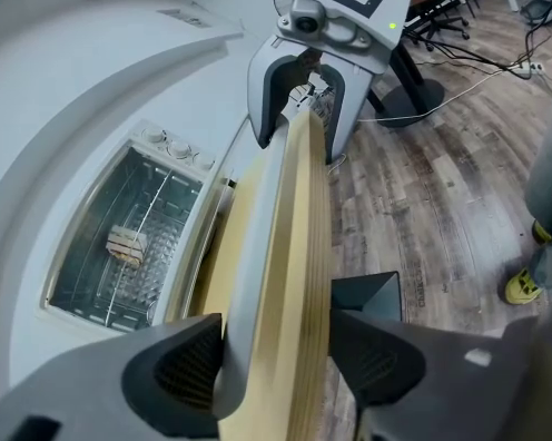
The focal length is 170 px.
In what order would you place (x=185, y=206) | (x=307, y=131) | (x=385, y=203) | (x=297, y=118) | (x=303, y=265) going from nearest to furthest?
1. (x=303, y=265)
2. (x=307, y=131)
3. (x=297, y=118)
4. (x=185, y=206)
5. (x=385, y=203)

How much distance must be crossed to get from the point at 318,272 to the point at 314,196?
71 millimetres

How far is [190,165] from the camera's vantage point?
0.33 meters

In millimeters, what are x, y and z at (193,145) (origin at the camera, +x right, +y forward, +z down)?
(-186, 344, -172)

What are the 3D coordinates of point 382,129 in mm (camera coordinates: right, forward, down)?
(792, 1072, -694)

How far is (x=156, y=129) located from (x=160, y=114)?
2.243 feet

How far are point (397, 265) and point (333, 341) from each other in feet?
2.60

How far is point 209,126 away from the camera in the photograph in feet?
2.96

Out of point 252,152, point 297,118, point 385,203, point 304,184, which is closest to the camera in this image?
point 304,184

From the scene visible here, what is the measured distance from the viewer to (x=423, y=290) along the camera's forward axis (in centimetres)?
51.7

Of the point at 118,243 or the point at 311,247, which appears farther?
the point at 118,243

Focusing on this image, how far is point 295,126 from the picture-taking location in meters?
0.25

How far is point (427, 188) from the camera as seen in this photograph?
667mm

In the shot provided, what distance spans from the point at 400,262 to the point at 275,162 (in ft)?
2.65

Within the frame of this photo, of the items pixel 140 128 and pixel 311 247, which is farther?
pixel 140 128

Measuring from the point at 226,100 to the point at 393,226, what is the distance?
1351mm

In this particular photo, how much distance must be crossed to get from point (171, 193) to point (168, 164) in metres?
0.10

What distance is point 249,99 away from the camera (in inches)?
6.02

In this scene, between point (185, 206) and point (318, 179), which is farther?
point (185, 206)

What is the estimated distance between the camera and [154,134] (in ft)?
0.94

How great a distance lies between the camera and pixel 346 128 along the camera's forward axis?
143 millimetres

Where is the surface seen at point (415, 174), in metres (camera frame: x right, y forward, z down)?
(0.753, 0.749, -0.263)

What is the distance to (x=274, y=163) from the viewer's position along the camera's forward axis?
0.416ft
